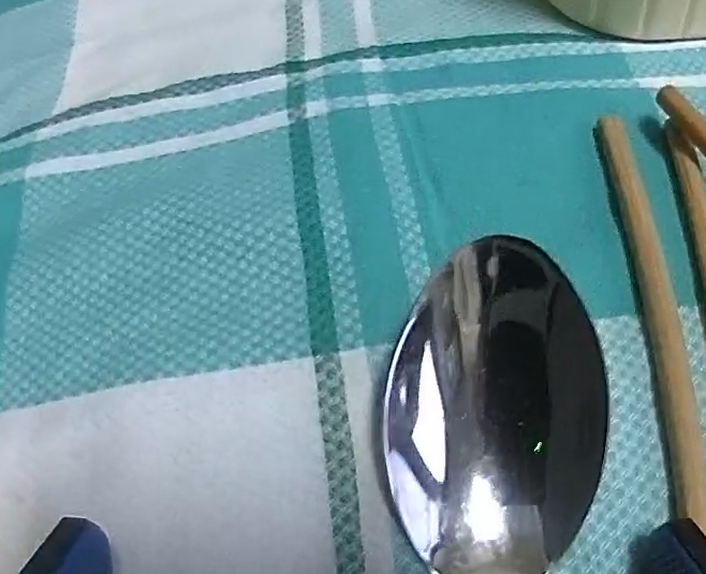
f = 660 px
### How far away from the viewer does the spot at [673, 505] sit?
Estimated at 11 cm.

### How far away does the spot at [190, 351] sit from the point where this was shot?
14 cm or so.

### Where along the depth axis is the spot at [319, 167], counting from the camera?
About 16 cm from the camera.

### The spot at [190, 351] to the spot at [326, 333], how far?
Roughly 3 cm in a straight line.

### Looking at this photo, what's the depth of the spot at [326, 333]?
The spot at [326, 333] sits about 14 cm away.

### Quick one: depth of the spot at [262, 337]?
Its depth is about 14 cm.

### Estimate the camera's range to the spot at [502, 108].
It's roughly 17 cm from the lens.

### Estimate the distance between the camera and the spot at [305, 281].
Maybe 14 cm.

